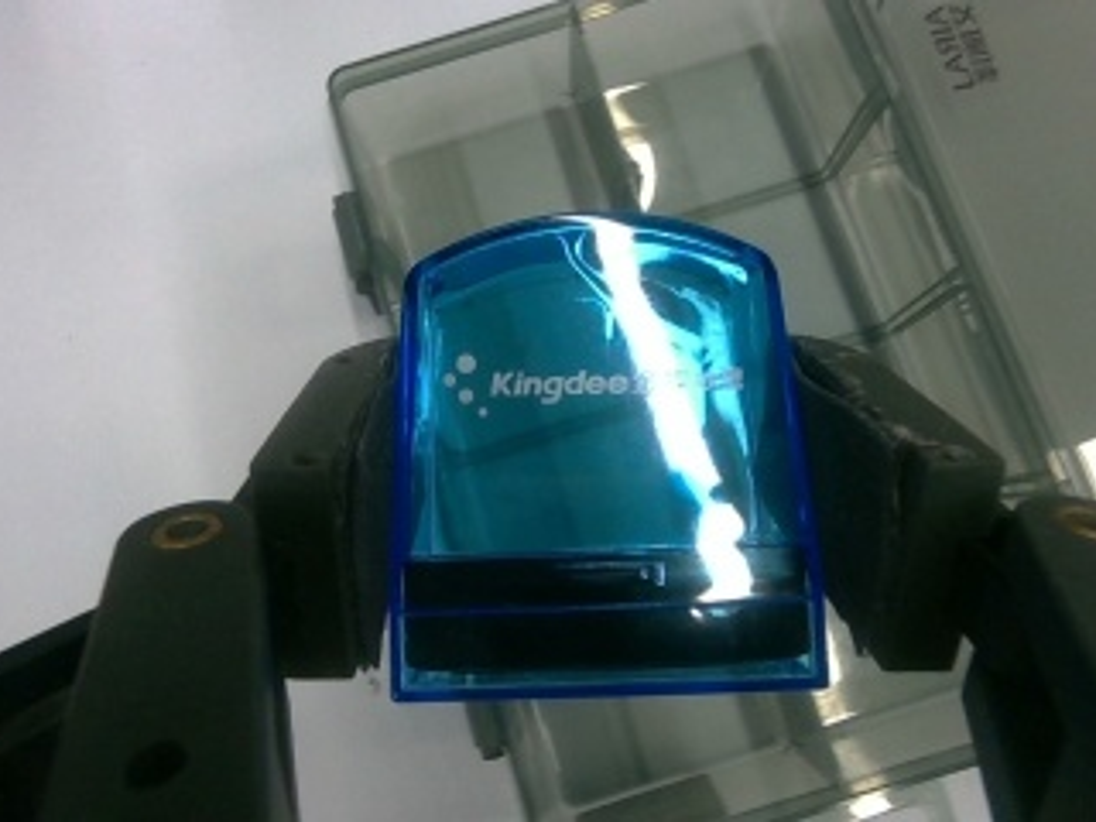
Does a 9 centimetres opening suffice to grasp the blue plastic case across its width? Yes.
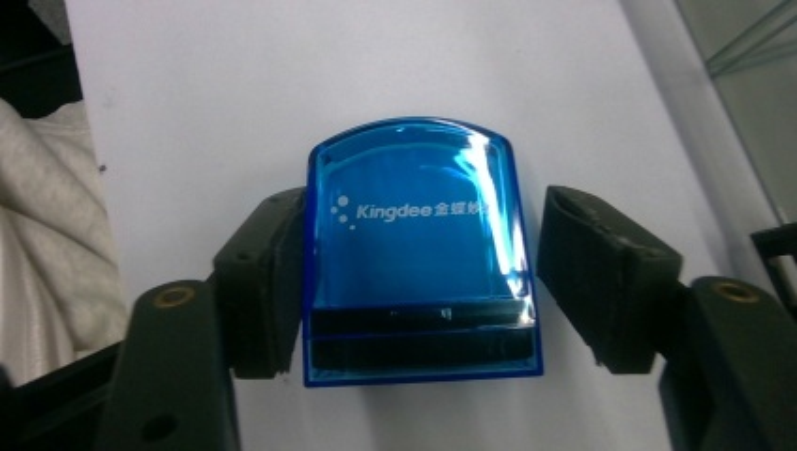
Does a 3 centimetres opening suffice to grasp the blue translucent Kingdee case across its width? No.
